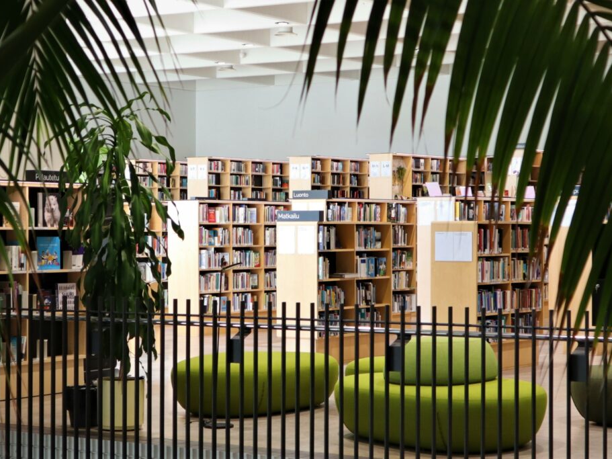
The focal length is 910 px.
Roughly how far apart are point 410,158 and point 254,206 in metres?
6.09

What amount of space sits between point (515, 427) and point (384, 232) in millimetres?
9151

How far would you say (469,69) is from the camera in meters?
0.72

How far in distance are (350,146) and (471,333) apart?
62.6 feet

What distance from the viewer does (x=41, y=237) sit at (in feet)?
28.3

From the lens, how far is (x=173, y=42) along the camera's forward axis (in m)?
18.9

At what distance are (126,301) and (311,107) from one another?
19495 mm

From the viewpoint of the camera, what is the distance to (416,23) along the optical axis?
0.70 meters

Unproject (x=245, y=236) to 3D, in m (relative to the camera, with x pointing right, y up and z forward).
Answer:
(-1.00, -0.11, 15.02)

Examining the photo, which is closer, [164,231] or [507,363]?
[507,363]

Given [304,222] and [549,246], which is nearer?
[549,246]

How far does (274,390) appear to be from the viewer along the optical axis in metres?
7.40

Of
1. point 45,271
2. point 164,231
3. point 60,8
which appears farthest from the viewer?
point 164,231

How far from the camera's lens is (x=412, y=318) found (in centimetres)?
1412

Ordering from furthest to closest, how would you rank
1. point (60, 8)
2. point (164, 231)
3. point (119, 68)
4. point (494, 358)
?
point (119, 68)
point (164, 231)
point (494, 358)
point (60, 8)

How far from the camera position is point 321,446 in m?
6.09

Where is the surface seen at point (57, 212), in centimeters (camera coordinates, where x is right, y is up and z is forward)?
(-241, 17, 881)

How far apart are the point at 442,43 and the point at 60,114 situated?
2.08ft

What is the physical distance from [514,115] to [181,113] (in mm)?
24950

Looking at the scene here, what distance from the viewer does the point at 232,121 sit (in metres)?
25.4

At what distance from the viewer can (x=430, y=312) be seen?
35.8 feet

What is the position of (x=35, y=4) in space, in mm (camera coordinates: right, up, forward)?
(-328, 273, 1100)

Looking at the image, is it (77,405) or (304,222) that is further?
(304,222)
